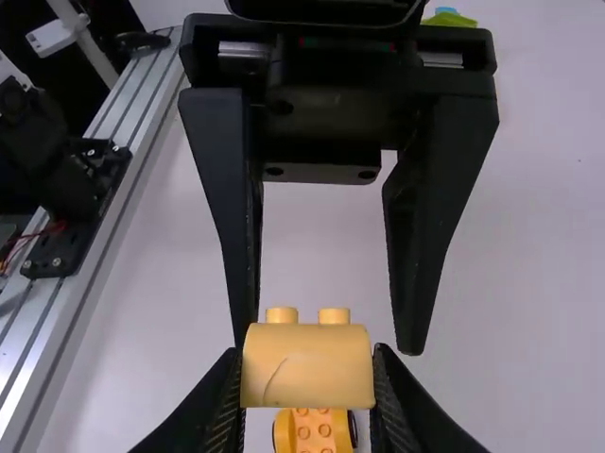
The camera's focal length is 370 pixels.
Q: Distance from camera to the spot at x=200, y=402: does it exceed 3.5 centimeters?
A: Yep.
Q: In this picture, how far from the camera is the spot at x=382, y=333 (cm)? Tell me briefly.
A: The spot at x=382, y=333 is at a depth of 32.6 centimeters.
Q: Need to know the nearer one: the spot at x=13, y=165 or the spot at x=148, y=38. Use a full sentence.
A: Depth-wise, of the spot at x=13, y=165 and the spot at x=148, y=38, the nearer is the spot at x=13, y=165.
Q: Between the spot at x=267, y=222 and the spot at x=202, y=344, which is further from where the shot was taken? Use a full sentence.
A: Checking the spot at x=202, y=344 against the spot at x=267, y=222, the farther from the camera turns out to be the spot at x=267, y=222.
